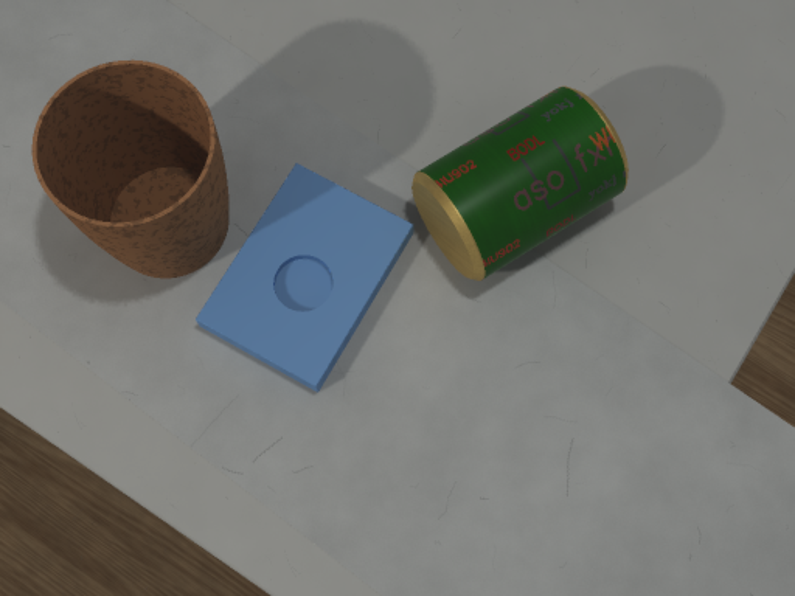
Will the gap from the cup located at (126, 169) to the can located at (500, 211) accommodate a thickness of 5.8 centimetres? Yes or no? Yes.
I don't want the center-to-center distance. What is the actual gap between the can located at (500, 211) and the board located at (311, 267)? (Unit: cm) 0.7 centimetres.
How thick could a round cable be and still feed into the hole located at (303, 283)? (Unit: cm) 3.6 centimetres.
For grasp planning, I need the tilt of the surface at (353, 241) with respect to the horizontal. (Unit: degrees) 0 deg.
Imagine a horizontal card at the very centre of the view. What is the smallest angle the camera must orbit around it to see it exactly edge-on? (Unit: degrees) 73 deg.
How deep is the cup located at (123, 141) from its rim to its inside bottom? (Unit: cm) 11.3 centimetres.
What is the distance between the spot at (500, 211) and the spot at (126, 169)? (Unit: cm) 23.8 centimetres.
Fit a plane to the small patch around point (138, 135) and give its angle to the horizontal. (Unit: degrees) 84 deg.
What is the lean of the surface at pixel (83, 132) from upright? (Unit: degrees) 4 deg.
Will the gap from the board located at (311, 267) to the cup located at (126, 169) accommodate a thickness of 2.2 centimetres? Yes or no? No.
